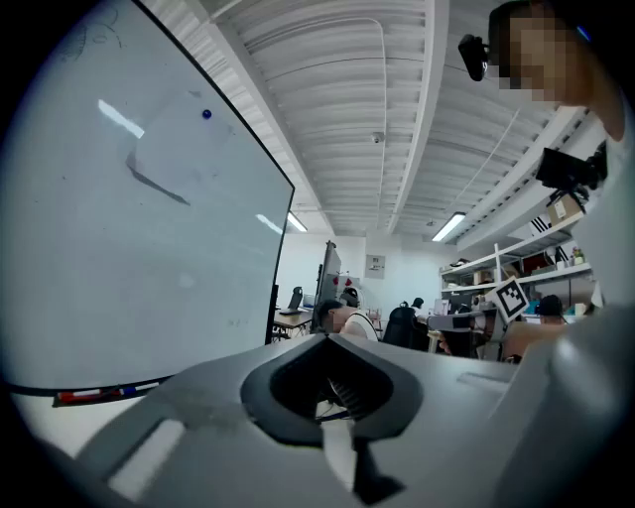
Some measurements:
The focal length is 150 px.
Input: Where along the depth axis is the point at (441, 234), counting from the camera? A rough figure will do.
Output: Approximately 97 in.
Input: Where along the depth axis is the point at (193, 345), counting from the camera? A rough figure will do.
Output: Approximately 13 in.
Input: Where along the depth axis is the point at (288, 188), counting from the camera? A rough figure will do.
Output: Approximately 30 in.
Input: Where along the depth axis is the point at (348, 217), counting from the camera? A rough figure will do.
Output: Approximately 129 in.
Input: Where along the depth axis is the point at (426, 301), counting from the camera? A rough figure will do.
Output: Approximately 114 in.
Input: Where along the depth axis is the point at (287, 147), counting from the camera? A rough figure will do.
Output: Approximately 62 in.
